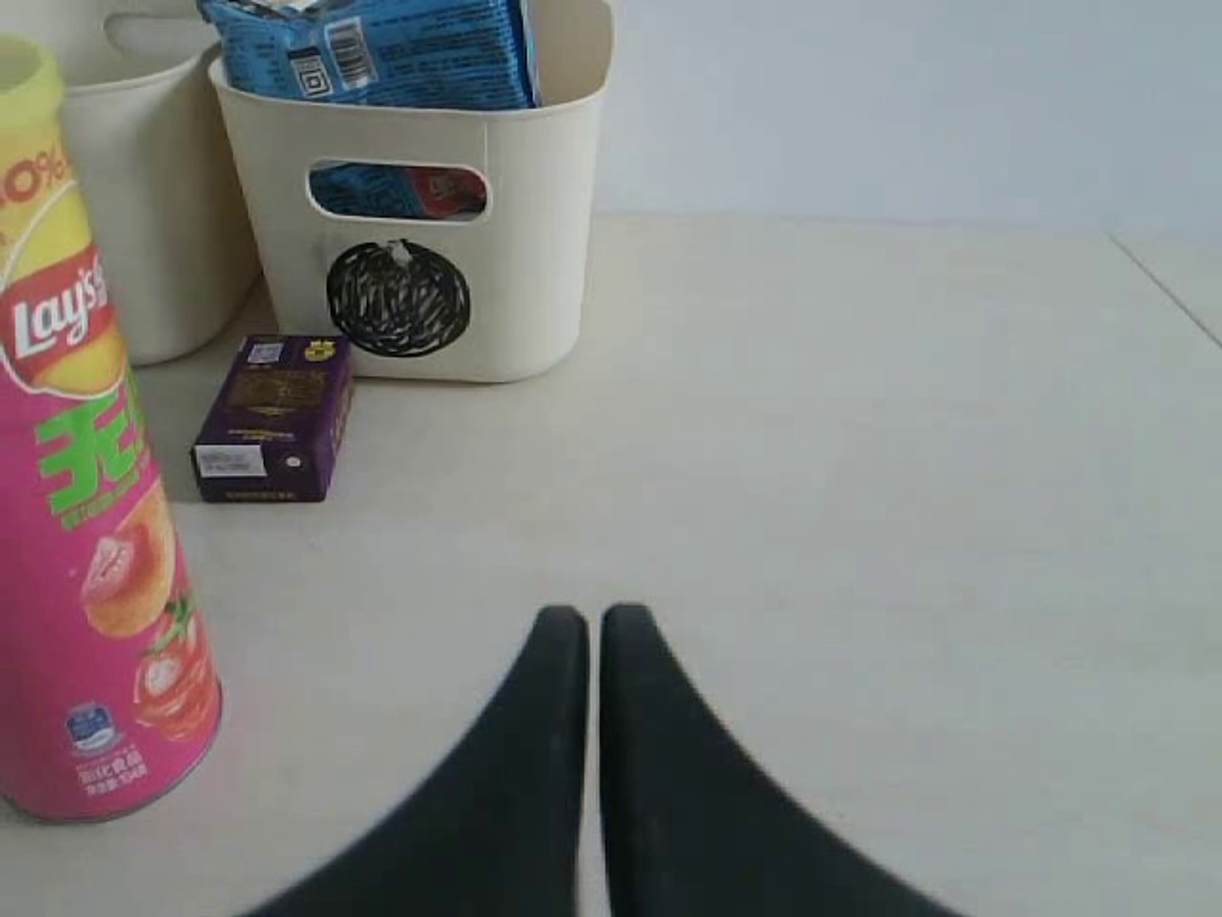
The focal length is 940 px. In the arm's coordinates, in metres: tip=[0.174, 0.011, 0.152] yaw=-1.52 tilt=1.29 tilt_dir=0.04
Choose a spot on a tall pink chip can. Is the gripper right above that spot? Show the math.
Tall pink chip can: at (107, 677)
Spot straight below the gripper: below the picture
Offset right in the picture ~ -0.126 m
Offset up in the picture ~ 0.084 m
Picture right, in the arm's axes = (cos(yaw), sin(yaw)) = (cos(-1.52), sin(-1.52)) = (0.051, -0.999)
Picture up, in the arm's axes = (-sin(yaw), cos(yaw)) = (0.999, 0.051)
Move = offset right * picture right + offset up * picture up = -0.126 * (0.051, -0.999) + 0.084 * (0.999, 0.051) = (0.077, 0.130) m
Target = tip + move = (0.174, 0.011) + (0.077, 0.130) = (0.251, 0.141) m
Distance to move = sqrt(0.077**2 + 0.130**2) = 0.151 m
Lined up (within 0.02 m)? 0.151 >= 0.02, so no
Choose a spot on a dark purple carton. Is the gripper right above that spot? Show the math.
Dark purple carton: at (270, 440)
Spot straight below the gripper: below the picture
Offset right in the picture ~ -0.130 m
Offset up in the picture ~ 0.228 m
Picture right, in the arm's axes = (cos(yaw), sin(yaw)) = (cos(-1.52), sin(-1.52)) = (0.051, -0.999)
Picture up, in the arm's axes = (-sin(yaw), cos(yaw)) = (0.999, 0.051)
Move = offset right * picture right + offset up * picture up = -0.130 * (0.051, -0.999) + 0.228 * (0.999, 0.051) = (0.221, 0.141) m
Target = tip + move = (0.174, 0.011) + (0.221, 0.141) = (0.395, 0.152) m
Distance to move = sqrt(0.221**2 + 0.141**2) = 0.262 m
Lined up (within 0.02 m)? 0.262 >= 0.02, so no
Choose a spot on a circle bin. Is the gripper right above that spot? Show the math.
Circle bin: at (510, 262)
Spot straight below the gripper: below the picture
Offset right in the picture ~ -0.037 m
Offset up in the picture ~ 0.311 m
Picture right, in the arm's axes = (cos(yaw), sin(yaw)) = (cos(-1.52), sin(-1.52)) = (0.051, -0.999)
Picture up, in the arm's axes = (-sin(yaw), cos(yaw)) = (0.999, 0.051)
Move = offset right * picture right + offset up * picture up = -0.037 * (0.051, -0.999) + 0.311 * (0.999, 0.051) = (0.309, 0.053) m
Target = tip + move = (0.174, 0.011) + (0.309, 0.053) = (0.483, 0.064) m
Distance to move = sqrt(0.309**2 + 0.053**2) = 0.314 m
Lined up (within 0.02 m)? 0.314 >= 0.02, so no
